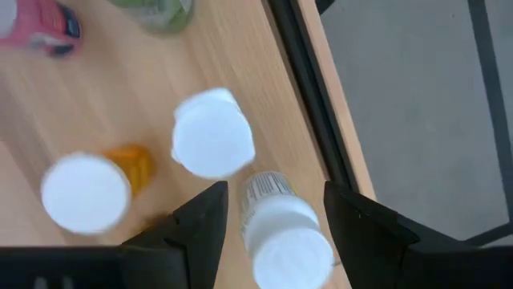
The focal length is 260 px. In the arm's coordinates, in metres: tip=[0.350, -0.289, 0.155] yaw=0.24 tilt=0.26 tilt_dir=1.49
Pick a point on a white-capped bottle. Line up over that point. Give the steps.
White-capped bottle: at (284, 234)
Spot straight below the gripper: (257, 153)
Gap right in the picture ≈ 0.006 m
Gap up in the picture ≈ -0.027 m
Picture right, in the arm's axes = (cos(yaw), sin(yaw)) = (cos(0.24), sin(0.24)) = (0.971, 0.238)
Picture up, in the arm's axes = (-sin(yaw), cos(yaw)) = (-0.238, 0.971)
Move = gap right * picture right + gap up * picture up = 0.006 * (0.971, 0.238) + (-0.027) * (-0.238, 0.971) = (0.012, -0.025) m
New position = tip + move = (0.350, -0.289) + (0.012, -0.025) = (0.362, -0.314) m
Distance to move = sqrt(0.012^2 + (-0.025)^2) = 0.028 m
Lined up already (within 0.02 m)? 0.028 >= 0.02, so no
